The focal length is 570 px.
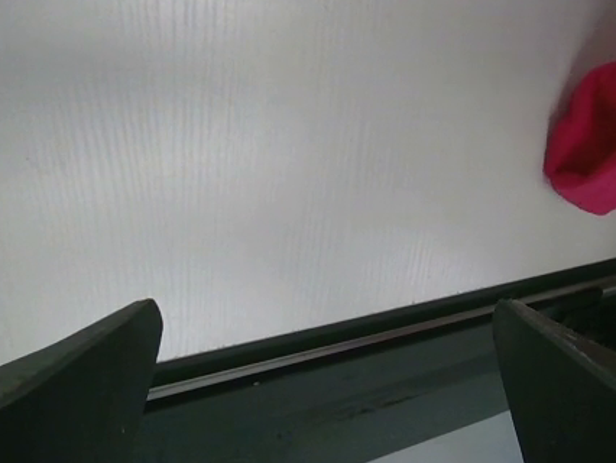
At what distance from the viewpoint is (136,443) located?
37.4 cm

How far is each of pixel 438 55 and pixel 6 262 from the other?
0.261 meters

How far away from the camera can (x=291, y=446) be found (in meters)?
0.445

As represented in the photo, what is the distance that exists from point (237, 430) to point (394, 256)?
0.169 meters

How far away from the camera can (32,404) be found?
0.088m

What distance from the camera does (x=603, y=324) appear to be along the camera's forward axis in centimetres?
56.8

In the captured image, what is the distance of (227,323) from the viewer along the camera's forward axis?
363 millimetres

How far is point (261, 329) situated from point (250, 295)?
3.0 cm

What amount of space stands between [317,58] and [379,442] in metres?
0.346

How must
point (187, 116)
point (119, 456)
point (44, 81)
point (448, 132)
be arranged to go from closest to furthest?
point (119, 456)
point (44, 81)
point (187, 116)
point (448, 132)

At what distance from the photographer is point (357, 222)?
370mm

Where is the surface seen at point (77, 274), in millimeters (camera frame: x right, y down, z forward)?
(-121, 23, 302)

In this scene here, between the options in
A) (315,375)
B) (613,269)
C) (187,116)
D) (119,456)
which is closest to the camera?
(119,456)

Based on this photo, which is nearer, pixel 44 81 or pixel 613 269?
pixel 44 81

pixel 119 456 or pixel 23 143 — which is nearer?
pixel 119 456

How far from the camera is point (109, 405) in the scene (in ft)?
0.384

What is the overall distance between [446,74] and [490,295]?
8.47 inches

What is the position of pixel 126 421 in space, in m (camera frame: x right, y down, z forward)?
(-0.041, 0.043, 0.127)

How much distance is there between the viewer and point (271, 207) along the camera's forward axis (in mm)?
335

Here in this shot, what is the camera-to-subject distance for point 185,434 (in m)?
0.389

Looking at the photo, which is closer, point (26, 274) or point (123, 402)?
point (123, 402)

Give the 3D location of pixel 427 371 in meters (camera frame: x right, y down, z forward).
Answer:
(0.103, 0.120, 0.481)

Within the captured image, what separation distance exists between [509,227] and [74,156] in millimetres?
321
